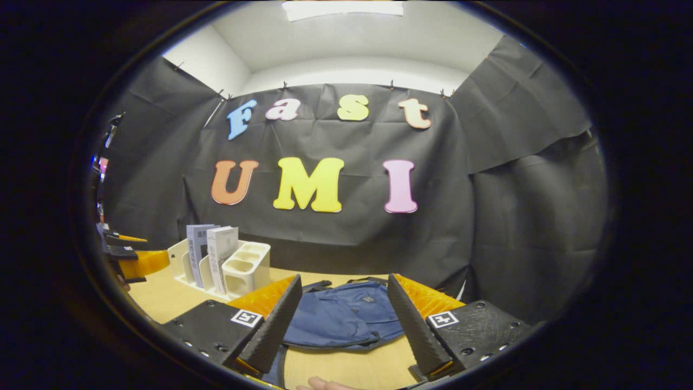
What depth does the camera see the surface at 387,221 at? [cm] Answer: 78.8
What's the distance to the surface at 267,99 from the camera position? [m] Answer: 0.856
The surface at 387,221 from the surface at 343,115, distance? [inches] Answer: 27.4
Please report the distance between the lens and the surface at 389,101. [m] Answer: 0.852
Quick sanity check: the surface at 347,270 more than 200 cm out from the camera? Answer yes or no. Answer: no
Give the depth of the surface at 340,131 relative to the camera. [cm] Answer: 86.3
